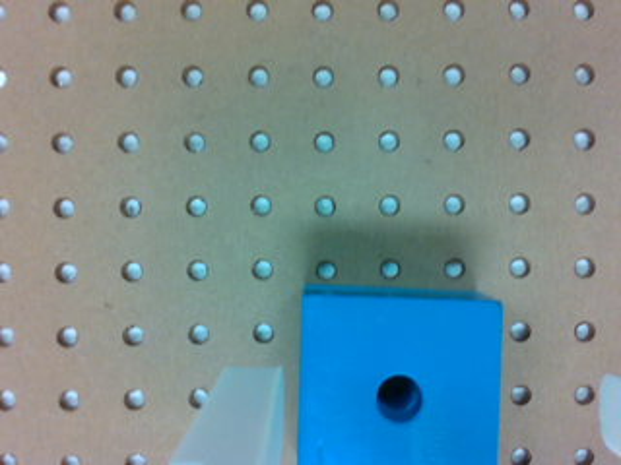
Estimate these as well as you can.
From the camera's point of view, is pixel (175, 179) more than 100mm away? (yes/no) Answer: yes
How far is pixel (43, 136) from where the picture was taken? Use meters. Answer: 0.230m
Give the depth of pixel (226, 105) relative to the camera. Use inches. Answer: 9.1in
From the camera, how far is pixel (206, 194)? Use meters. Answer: 0.231m
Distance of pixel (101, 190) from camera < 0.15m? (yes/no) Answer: no
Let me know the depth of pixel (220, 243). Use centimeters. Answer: 23.2cm
